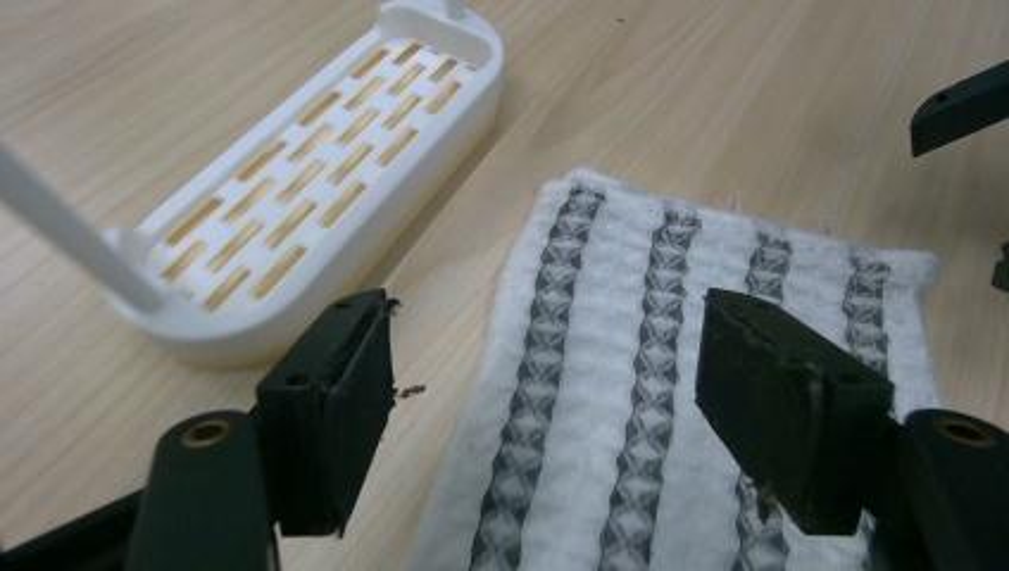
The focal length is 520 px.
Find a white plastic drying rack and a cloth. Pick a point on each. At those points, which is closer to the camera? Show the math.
White plastic drying rack: at (267, 236), depth ≈ 16.5 cm
Cloth: at (591, 481), depth ≈ 14.5 cm
Compare the depths: 14.5 < 16.5
Answer: cloth
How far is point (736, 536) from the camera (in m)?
0.139
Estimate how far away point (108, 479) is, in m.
0.137
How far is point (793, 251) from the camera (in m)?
0.186
